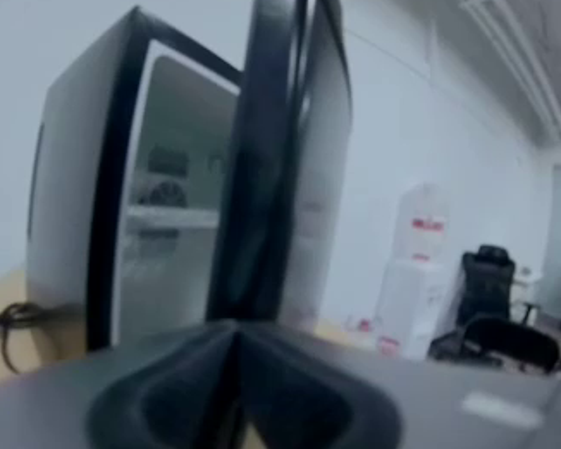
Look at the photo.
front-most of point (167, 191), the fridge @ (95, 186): The fridge @ (95, 186)
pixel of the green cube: Not found
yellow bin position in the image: No yellow bin in view
